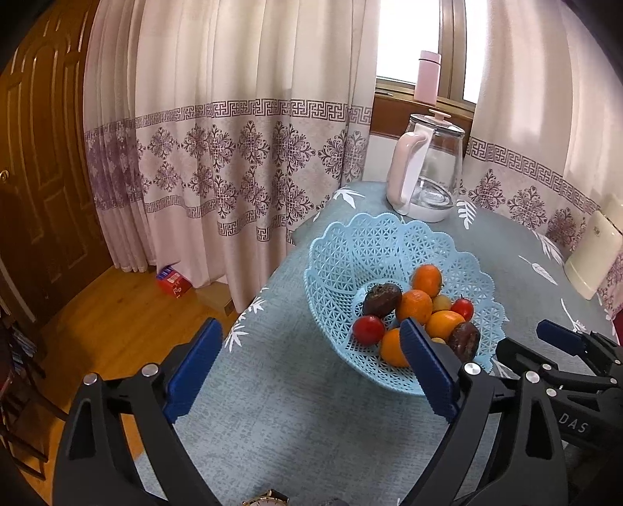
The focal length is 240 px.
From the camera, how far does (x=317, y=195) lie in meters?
0.665

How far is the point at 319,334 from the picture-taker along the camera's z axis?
0.711 feet

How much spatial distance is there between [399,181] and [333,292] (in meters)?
0.230

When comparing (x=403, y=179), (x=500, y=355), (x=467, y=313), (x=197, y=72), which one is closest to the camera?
(x=500, y=355)

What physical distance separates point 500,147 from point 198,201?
1.030 metres

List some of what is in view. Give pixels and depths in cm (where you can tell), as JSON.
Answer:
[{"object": "light blue lattice basket", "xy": [373, 248], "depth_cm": 28.5}, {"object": "wooden floor", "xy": [97, 311]}, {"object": "wristwatch", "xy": [268, 499]}]

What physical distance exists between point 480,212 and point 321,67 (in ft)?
1.726

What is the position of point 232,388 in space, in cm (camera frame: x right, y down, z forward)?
(-6.2, 10.8, 16.7)

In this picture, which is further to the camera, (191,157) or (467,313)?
(191,157)

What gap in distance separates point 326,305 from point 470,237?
0.343 meters

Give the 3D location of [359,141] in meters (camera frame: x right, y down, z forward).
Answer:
(0.135, -0.304, 0.583)

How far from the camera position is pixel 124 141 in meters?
0.806

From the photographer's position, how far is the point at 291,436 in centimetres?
13.8

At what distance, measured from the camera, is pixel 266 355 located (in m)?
0.196

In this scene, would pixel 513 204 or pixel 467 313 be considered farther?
pixel 513 204

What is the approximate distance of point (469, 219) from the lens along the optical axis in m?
0.434

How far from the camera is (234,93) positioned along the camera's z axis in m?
0.546

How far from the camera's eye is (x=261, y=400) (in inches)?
6.31
